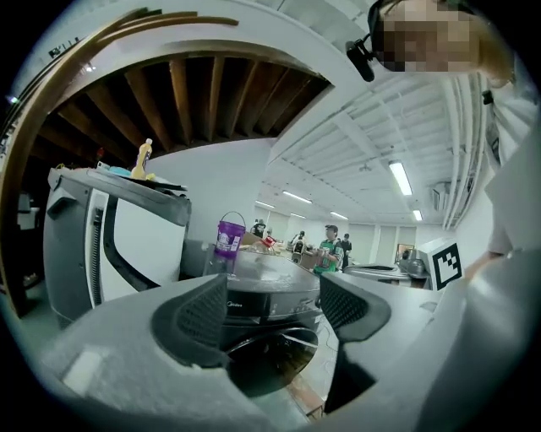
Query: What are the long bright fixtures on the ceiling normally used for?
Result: They are normally used to light the room.
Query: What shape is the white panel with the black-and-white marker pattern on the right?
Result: It is roughly square.
Query: What's the difference between how far the spot at (291,162) is and how far the spot at (243,292) is from the camera, in metres? Number only.
Result: 2.49
Query: Please compute the straight-line distance between the spot at (382,205) and the purple bucket near (230,236). [metres] Number only.
Result: 4.53
Query: If you measured from the camera, would the spot at (249,202) or the purple bucket near (230,236) be closer?
Result: purple bucket near (230,236)
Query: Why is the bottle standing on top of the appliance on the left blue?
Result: The bottle on top of that appliance is yellow, not blue.
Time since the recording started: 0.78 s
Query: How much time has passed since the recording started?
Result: 0.78 s
